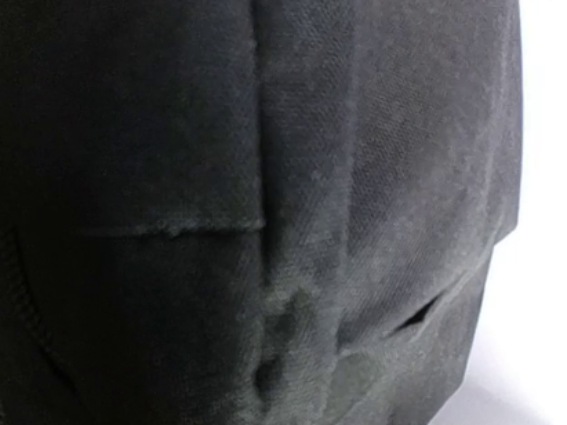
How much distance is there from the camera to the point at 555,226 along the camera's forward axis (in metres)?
0.576

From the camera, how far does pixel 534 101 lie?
0.624m

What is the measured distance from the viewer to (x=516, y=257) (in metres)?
0.600

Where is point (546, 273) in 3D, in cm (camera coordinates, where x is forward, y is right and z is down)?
(57.3, 36.7, 7.7)

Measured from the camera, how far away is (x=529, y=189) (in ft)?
1.983

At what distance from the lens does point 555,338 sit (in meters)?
0.555

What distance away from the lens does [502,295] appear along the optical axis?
1.983 feet

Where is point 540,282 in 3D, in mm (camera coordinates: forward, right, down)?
(576, 358, 89)

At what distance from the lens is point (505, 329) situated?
0.597 metres

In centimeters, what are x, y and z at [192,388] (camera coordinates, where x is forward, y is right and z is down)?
(7.5, -1.6, 3.0)

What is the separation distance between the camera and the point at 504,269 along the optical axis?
60.7 centimetres

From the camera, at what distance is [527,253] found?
591 millimetres
